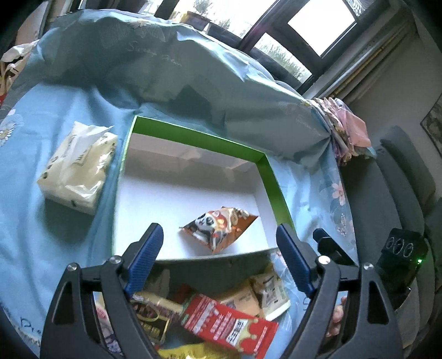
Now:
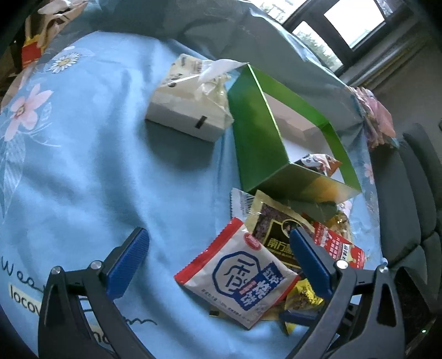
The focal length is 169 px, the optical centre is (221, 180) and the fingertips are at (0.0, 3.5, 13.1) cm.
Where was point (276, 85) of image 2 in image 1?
[177, 130]
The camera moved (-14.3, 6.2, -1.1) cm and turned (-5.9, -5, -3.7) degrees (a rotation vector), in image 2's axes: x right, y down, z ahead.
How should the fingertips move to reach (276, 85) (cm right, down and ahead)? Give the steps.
In image 1: (177, 130)
Lens distortion: too large to triangulate
Depth: about 26.1 cm
Right of the camera: about 10.0 cm
Down from the camera: about -17.2 cm
Offset = (right, down, depth) - fingertips = (10.0, -17.2, 26.1) - (0.0, 3.5, 13.1) = (10.0, -20.7, 13.0) cm
Between the fingers? no
